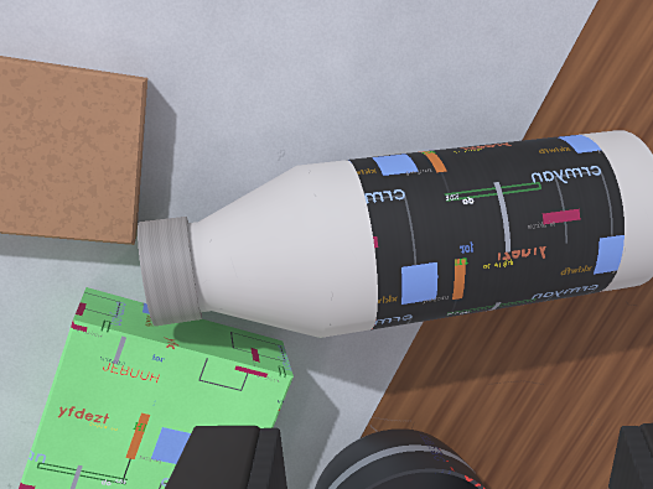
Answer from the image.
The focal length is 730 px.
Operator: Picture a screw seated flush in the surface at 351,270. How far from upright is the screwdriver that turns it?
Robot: Around 4 degrees
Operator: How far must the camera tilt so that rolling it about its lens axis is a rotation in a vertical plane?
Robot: Around 71 degrees
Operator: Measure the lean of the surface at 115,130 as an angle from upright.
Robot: Around 90 degrees
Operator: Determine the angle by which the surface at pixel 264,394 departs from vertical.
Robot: Around 90 degrees
